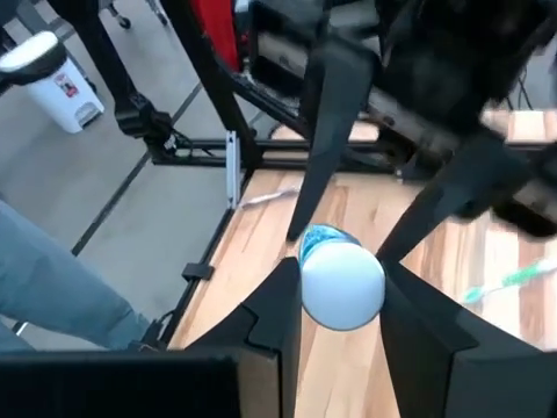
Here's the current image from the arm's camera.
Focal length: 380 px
How far is the spot at x=465, y=186 from where the picture was taken? Answer in millimeters. Number only.
151
How far is the spot at x=185, y=173 from where the picture was taken? Answer in millimeters. Number only.
2373
How far is the spot at x=239, y=338 from where the picture was taken? Answer in millimeters. Number only.
62
How far is the spot at x=87, y=116 from where the picture was taken? Answer in millimeters. Number only.
3125
